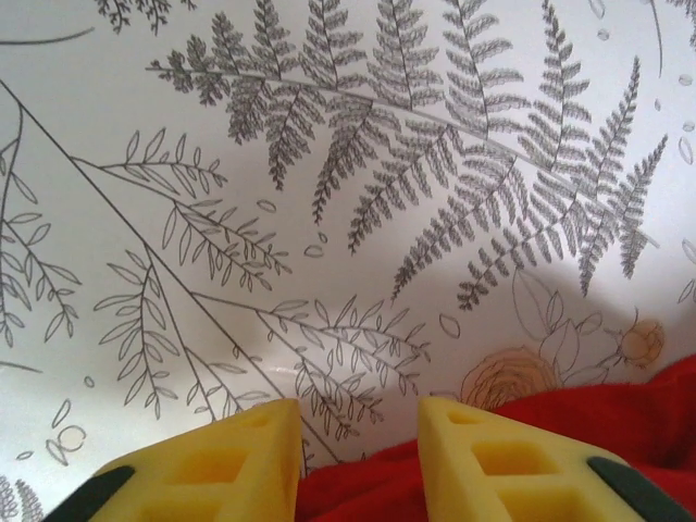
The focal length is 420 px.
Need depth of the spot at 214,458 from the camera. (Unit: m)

0.07 metres from the camera.

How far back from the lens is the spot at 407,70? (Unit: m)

0.12 metres, roughly.

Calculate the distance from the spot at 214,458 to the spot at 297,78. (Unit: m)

Best guess: 0.09 metres.

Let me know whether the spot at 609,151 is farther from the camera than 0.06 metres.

Yep

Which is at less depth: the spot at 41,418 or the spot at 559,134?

The nearer one is the spot at 41,418.

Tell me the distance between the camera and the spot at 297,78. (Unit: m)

Close to 0.11 metres.

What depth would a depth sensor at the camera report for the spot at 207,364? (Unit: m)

Maybe 0.11 metres.

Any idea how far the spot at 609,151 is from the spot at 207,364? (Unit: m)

My estimate is 0.14 metres.

